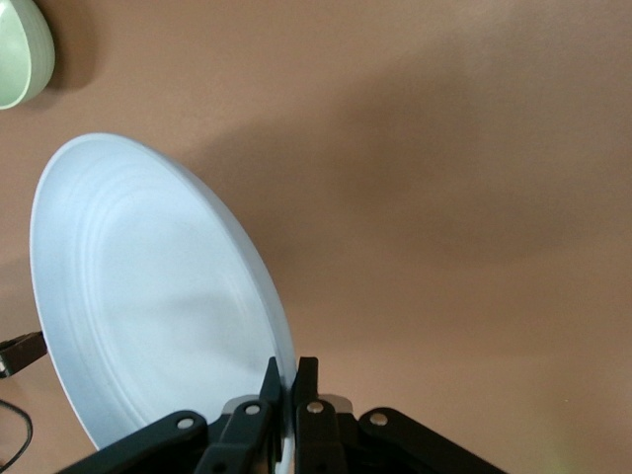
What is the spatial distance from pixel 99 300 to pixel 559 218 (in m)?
0.376

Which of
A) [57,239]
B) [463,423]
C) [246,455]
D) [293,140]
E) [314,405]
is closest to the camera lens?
[246,455]

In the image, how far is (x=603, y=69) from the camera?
0.958 ft

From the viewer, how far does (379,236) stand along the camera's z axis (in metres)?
0.402

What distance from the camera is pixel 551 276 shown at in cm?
37.0

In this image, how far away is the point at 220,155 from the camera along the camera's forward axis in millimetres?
411

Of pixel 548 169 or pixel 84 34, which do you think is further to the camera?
pixel 84 34

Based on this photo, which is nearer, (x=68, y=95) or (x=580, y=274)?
(x=580, y=274)

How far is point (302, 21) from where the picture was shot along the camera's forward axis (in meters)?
0.334

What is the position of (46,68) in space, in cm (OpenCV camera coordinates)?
(-27.6, -17.3, 38.4)

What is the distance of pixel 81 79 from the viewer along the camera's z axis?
0.414 metres

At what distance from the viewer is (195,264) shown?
0.192m

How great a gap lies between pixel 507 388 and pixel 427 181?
0.266 meters

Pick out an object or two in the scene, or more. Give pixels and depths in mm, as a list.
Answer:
- tilted blue plate (148, 295): 214 mm

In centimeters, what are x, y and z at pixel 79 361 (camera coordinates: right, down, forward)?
(-14.7, 7.6, 23.3)

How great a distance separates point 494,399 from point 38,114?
638 millimetres

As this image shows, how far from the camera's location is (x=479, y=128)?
0.333 metres

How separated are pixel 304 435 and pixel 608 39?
0.351 metres
